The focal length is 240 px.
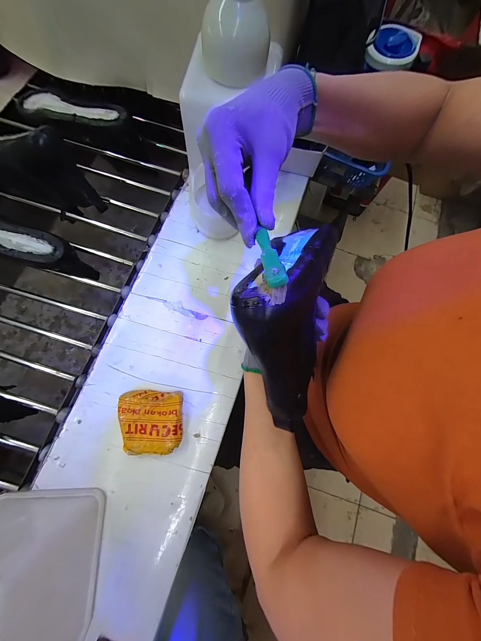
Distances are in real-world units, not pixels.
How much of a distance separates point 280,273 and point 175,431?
0.30 meters

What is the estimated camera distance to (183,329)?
398 millimetres

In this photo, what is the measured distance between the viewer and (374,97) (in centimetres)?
23.3

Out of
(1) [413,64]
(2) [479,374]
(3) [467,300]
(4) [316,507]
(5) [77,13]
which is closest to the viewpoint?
(2) [479,374]

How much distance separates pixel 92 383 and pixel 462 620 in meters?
0.42

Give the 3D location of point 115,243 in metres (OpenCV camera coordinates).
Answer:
(-0.332, -0.205, 0.626)

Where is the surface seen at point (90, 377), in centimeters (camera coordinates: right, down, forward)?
(-23.7, 9.1, 37.1)

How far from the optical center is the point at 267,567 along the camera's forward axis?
203 millimetres

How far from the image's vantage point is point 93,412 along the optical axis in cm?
35.8

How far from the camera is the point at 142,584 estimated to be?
0.31m

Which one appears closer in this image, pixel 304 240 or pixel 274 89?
pixel 274 89

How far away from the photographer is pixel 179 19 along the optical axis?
1.192 feet

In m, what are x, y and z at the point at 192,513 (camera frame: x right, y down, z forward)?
(-0.069, 0.277, 0.339)

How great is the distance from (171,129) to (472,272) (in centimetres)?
64.3

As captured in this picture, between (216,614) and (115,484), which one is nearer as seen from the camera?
(115,484)

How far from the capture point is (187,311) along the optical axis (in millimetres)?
406

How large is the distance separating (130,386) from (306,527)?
29.4 cm

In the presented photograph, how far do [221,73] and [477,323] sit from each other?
1.345 ft

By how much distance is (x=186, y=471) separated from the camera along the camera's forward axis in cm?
34.9

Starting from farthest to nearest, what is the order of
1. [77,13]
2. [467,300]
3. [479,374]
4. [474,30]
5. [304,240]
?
[474,30] > [77,13] > [304,240] > [467,300] > [479,374]

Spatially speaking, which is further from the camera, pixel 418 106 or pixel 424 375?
pixel 418 106

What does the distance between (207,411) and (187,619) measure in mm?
405

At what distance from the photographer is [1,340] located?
0.56m
